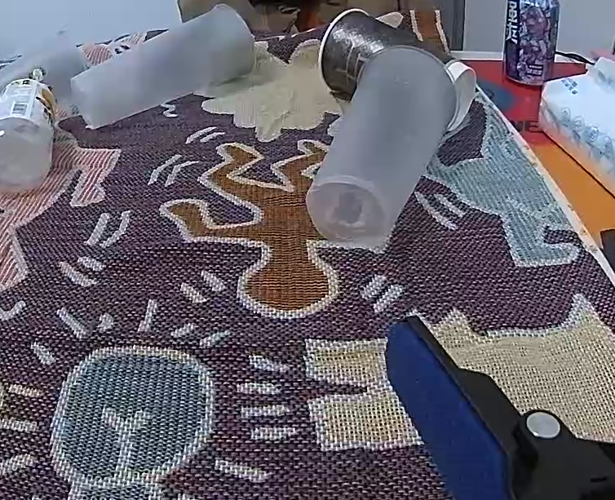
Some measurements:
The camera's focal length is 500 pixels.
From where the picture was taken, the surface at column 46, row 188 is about 380 millimeters away.
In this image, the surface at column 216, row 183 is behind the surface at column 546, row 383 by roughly 144 millimeters.
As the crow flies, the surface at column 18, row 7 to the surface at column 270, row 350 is 1964 millimeters.
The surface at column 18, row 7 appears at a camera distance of 1556 millimeters.
